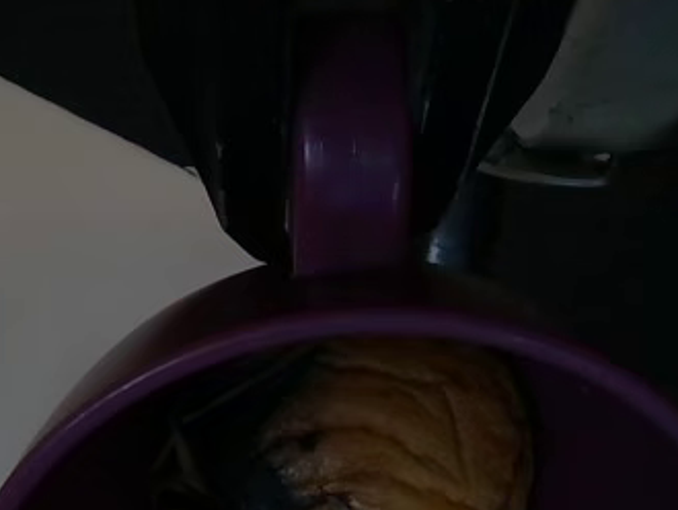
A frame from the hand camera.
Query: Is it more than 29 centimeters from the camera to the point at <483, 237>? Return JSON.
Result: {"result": true}
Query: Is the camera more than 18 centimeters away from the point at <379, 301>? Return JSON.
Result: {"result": false}
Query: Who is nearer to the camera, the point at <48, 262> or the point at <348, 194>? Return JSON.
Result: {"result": "point at <348, 194>"}
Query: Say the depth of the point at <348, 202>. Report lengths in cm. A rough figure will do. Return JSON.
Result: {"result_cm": 8}
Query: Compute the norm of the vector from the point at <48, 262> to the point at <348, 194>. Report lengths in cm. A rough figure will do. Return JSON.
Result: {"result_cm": 65}
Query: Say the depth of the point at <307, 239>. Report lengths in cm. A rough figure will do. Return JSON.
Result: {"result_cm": 8}
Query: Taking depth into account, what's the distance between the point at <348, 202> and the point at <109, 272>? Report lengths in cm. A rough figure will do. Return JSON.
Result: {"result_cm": 63}
